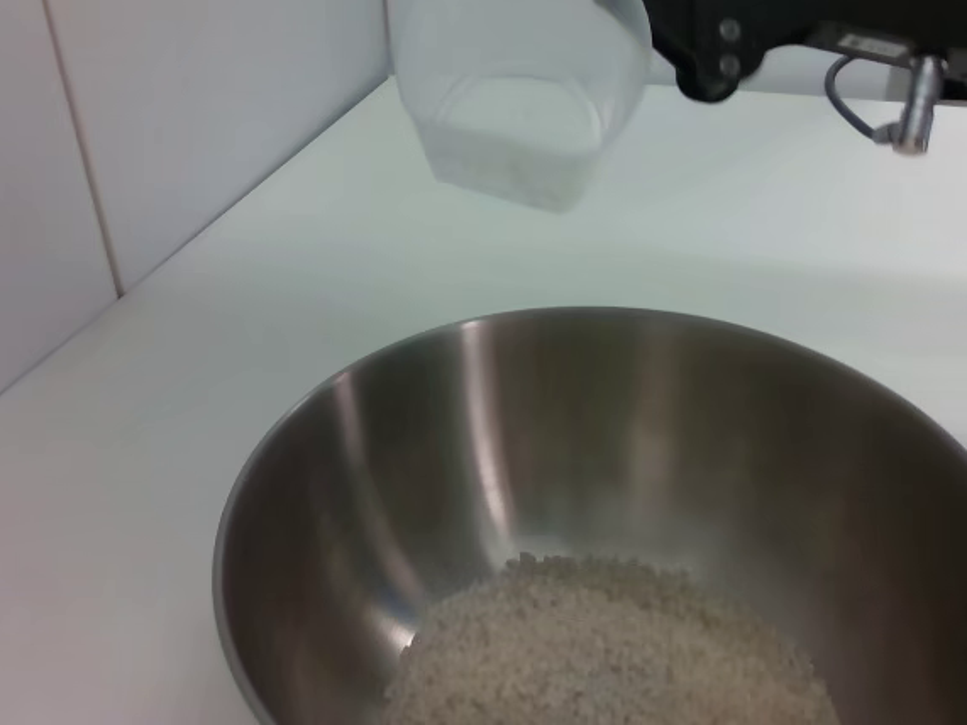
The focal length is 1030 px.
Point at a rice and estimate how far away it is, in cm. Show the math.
Pixel: (610, 651)
Endpoints: (415, 642), (788, 642)
Size in pixels = 788 - 415 = 373 px
True size ≈ 12.9 cm
Depth = focal length × true size / size in pixels = 1030 × 12.9 / 373 = 35.6 cm
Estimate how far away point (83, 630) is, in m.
0.396
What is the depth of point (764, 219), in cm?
63.0
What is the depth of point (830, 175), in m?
0.672
